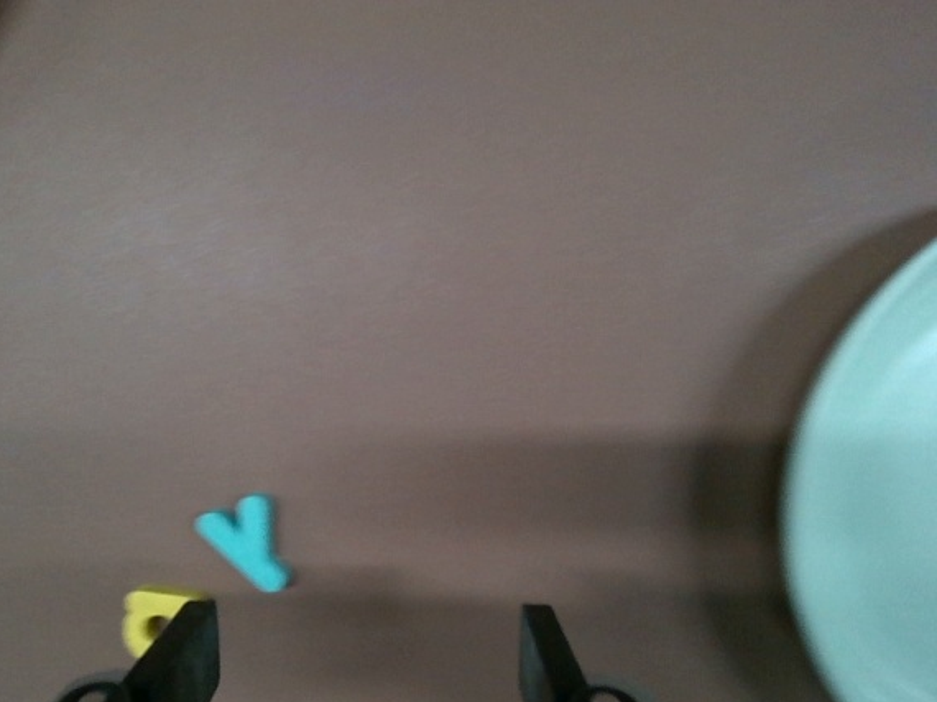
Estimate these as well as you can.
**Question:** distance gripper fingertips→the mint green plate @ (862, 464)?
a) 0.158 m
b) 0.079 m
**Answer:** a

